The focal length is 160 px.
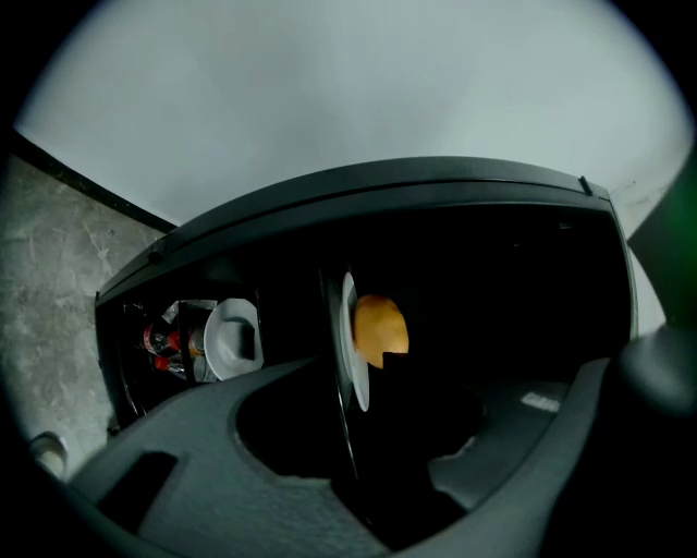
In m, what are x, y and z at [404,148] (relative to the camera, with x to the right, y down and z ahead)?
(0.123, -0.298, 0.312)

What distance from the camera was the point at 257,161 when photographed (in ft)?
0.978

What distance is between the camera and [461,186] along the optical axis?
0.067m

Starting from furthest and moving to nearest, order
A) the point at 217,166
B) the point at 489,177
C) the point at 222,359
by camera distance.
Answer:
the point at 217,166 → the point at 222,359 → the point at 489,177

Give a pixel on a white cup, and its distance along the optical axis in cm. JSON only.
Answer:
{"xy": [233, 338], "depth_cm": 22.3}

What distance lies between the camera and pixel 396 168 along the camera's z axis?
0.234 ft

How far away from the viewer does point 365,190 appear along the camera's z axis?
73mm

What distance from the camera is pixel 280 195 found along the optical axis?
3.00 inches

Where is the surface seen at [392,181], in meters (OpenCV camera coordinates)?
(0.020, -0.046, 0.071)

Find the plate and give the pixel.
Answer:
[350, 338]

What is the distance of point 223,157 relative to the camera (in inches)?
10.19

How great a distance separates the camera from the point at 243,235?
77 millimetres

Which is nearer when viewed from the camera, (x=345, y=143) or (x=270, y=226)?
(x=270, y=226)

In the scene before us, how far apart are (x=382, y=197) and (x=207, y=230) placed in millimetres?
103

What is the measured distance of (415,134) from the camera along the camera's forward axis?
27.4cm

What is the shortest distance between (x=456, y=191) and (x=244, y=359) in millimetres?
331

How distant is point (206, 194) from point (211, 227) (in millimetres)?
460

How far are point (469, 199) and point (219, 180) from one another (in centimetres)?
50.8
